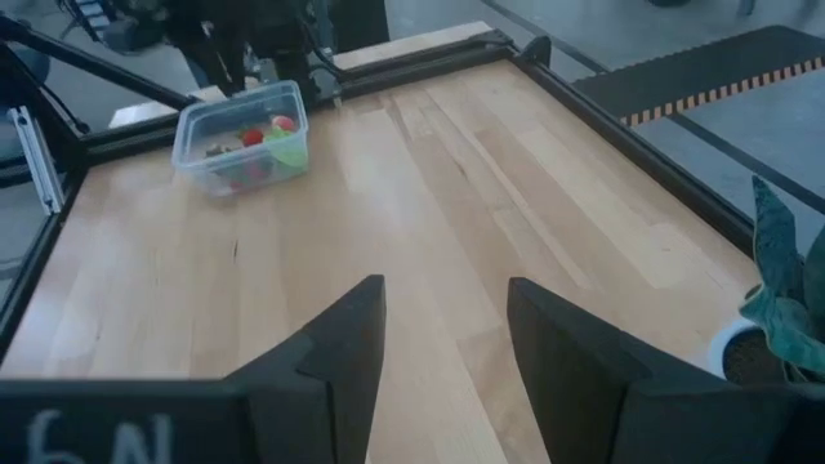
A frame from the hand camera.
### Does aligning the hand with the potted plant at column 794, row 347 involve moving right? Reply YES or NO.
YES.

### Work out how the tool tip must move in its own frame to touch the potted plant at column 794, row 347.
12.1cm to the right; 3.2cm down; 2.4cm forward.

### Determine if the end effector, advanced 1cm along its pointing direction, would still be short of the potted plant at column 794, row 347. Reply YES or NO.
YES.

